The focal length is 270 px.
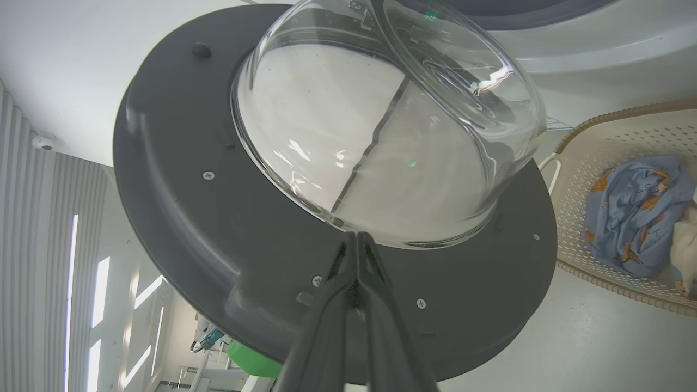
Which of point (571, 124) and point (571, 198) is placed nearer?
point (571, 198)

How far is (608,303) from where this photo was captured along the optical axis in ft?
1.358

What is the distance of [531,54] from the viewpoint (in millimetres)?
348

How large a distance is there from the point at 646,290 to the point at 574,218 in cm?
16.7

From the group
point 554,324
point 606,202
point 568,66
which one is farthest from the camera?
point 554,324

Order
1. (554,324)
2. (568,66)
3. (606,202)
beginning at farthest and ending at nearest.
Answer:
1. (554,324)
2. (606,202)
3. (568,66)

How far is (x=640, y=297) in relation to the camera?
0.907 ft

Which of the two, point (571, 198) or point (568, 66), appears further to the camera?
point (571, 198)

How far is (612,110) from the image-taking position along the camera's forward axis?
388 mm

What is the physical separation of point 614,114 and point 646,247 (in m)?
0.189

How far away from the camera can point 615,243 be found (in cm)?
38.4

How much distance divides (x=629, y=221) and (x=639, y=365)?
8.03 inches

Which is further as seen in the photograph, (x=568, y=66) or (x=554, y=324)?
(x=554, y=324)

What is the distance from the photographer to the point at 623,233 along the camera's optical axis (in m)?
0.376

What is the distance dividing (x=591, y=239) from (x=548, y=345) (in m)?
0.219

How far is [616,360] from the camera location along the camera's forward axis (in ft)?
1.247

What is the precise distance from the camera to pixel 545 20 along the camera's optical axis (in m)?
0.286

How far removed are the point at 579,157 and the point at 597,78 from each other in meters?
0.146

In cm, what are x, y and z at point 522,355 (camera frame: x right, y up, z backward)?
(35.0, -32.0, -52.4)

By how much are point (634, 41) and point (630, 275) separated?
12.10 inches

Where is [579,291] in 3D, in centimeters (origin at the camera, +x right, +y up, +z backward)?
(41.1, -17.1, -46.3)

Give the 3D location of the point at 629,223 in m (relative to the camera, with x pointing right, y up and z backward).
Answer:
(0.406, -0.042, -0.370)

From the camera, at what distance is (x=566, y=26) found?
27.9cm
